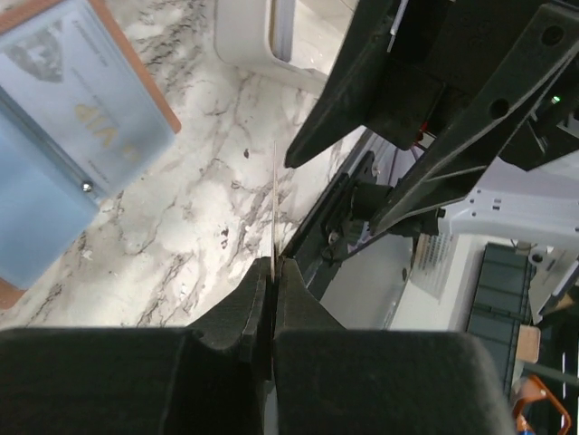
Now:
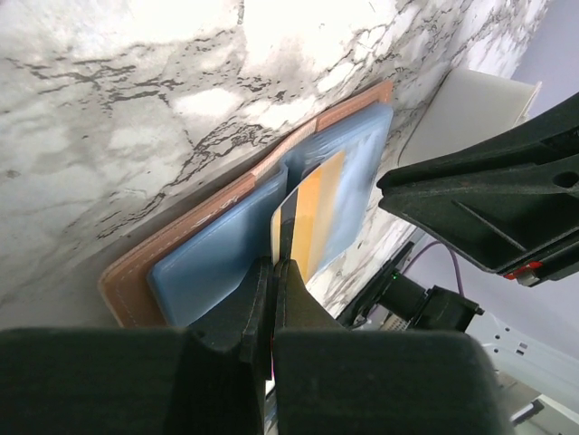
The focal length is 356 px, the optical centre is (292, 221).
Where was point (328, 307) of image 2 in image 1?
[259, 226]
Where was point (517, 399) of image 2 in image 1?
[562, 263]
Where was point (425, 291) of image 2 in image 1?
[391, 188]
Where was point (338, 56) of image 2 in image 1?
out of view
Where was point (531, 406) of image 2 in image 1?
[577, 263]
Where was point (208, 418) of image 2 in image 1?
on the gripper
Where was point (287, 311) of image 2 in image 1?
on the gripper
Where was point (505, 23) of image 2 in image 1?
out of view
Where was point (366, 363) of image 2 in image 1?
on the gripper
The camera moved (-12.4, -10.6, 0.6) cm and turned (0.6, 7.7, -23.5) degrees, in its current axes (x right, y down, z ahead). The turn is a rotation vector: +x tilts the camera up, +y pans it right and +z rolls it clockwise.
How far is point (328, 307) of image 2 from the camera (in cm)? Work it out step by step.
Match in image 1: (259, 226)
Lens distortion: small
Corrected for the turn = (259, 226) rotated by (-0.6, -7.7, 23.5) degrees = (211, 206)
Parallax in x = 211 - 328 = -117 px
Pixels from centre = 211 - 292 = -81 px
Depth = (focal length * move right - pixels from centre * move ahead) / parallax = (356 * (-12.4) - (-81) * 0.6) / (-117) = (-4414.4 - (-48.6)) / (-117) = -4365.8 / (-117) = 37.3 cm
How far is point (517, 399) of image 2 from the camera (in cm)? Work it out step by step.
Match in image 1: (562, 263)
Lens distortion: small
Corrected for the turn = (562, 263) rotated by (-0.6, -7.7, 23.5) degrees = (459, 350)
Parallax in x = 459 - 517 = -58 px
Pixels from centre = 459 - 292 = 167 px
Depth = (focal length * move right - pixels from centre * move ahead) / parallax = (356 * (-12.4) - 167 * 0.6) / (-58) = (-4414.4 - 100.2) / (-58) = -4514.6 / (-58) = 77.8 cm
